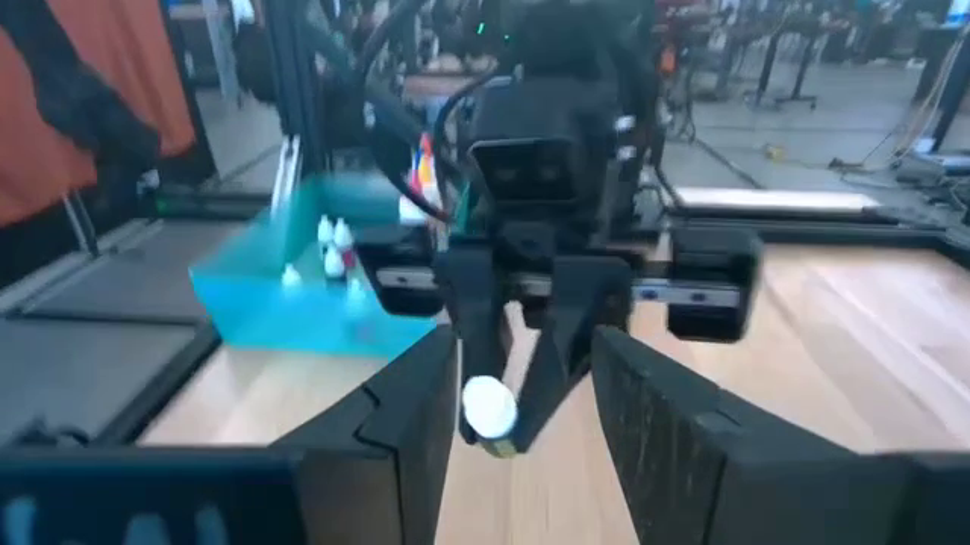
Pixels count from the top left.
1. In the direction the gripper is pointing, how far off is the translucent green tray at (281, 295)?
231 millimetres from the fingertips.
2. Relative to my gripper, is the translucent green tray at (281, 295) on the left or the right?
It's left for the translucent green tray at (281, 295).
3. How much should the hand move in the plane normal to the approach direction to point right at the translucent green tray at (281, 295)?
It's 157 millimetres left and 87 millimetres down.
